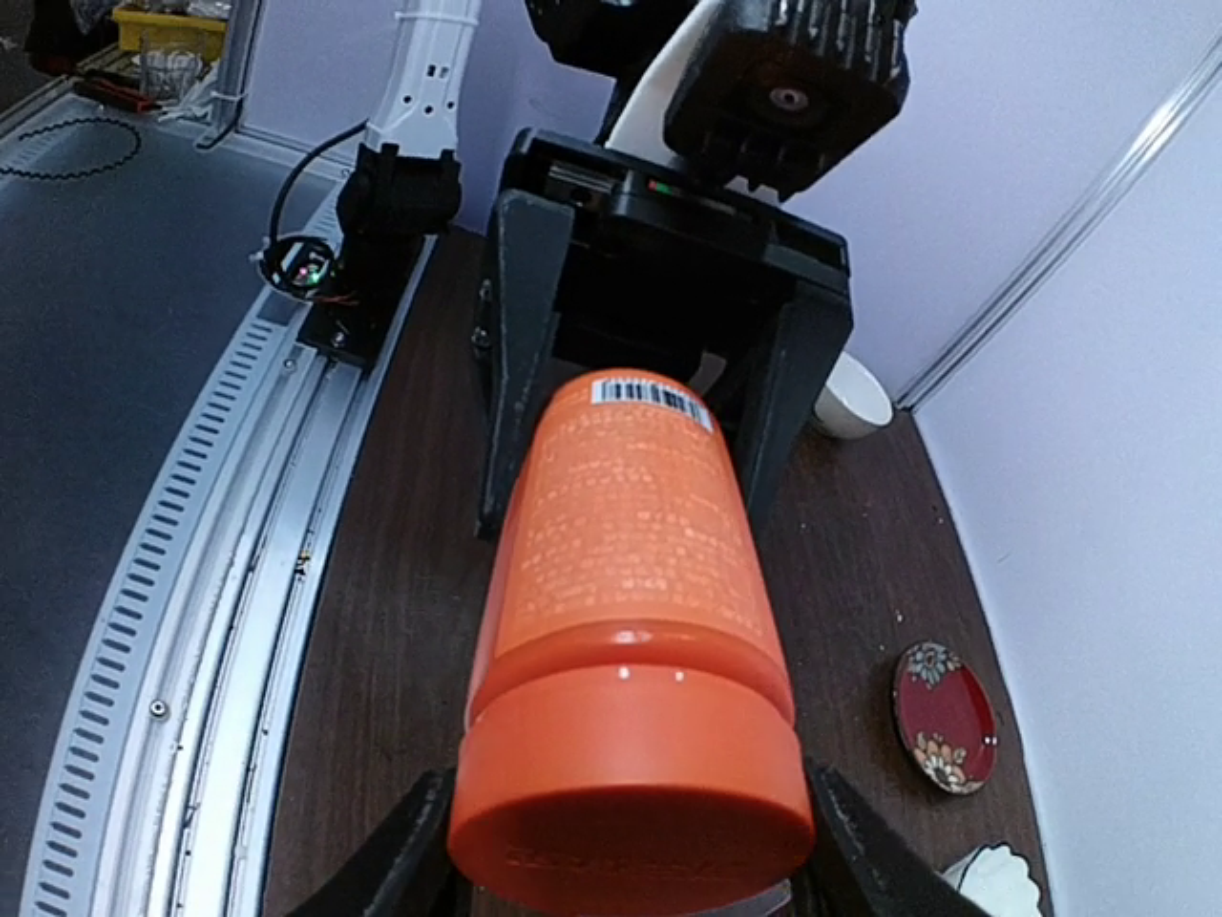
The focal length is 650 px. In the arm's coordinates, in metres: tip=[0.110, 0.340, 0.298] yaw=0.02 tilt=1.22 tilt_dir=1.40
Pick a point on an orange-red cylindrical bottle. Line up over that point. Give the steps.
Orange-red cylindrical bottle: pixel (634, 784)
Spot straight below the gripper: (630, 800)
Error right in the image ~ -0.015 m
Error up in the image ~ -0.006 m (as if seen from straight overhead; perspective puts the point's pixel above the landing spot)
Image right, in the arm's axes = (cos(yaw), sin(yaw)) = (cos(0.02), sin(0.02)) = (1.000, 0.020)
Image up, in the arm's axes = (-sin(yaw), cos(yaw)) = (-0.020, 1.000)
Move = error right * image right + error up * image up = -0.015 * (1.000, 0.020) + (-0.006) * (-0.020, 1.000) = (-0.015, -0.006) m
Goal = tip + move = (0.110, 0.340) + (-0.015, -0.006) = (0.095, 0.334) m
Length of the move = sqrt((-0.015)**2 + (-0.006)**2) = 0.016 m
Lined up before the move (within 0.02 m)? 0.016 < 0.02, so yes
